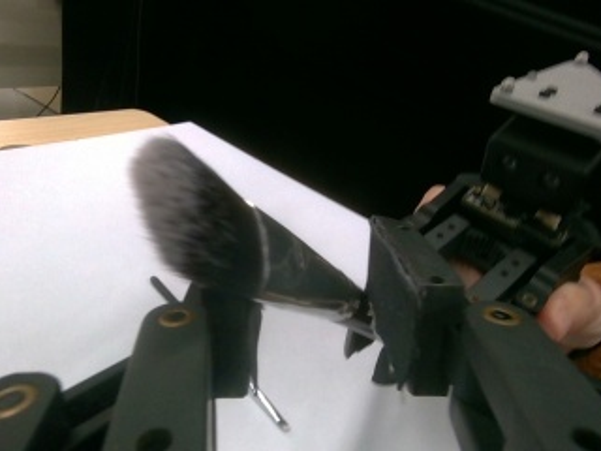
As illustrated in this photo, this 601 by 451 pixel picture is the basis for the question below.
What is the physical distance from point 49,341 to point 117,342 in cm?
3.9

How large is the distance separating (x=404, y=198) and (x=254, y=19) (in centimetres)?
60.7

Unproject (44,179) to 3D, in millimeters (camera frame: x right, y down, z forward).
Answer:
(-239, -43, 363)

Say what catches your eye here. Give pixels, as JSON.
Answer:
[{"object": "brush", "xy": [292, 269]}]

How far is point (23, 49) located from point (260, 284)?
181.9 cm

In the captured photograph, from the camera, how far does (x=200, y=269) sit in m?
0.066

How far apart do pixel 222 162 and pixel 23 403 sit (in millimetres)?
503

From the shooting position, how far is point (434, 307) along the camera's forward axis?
7.1 cm

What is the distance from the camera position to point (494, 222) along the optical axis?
19.9cm

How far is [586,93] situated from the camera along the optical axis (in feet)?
0.577

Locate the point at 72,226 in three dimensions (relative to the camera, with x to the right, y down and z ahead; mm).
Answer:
(-190, 1, 327)

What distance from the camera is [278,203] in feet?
1.633

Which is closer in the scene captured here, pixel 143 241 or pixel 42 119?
pixel 143 241

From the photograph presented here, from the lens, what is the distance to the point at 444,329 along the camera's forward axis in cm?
7.2

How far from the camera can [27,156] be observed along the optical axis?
15.09 inches

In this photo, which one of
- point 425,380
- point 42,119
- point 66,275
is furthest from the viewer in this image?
point 42,119

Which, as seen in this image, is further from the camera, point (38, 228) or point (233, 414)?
point (38, 228)

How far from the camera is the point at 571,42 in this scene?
75.3 cm
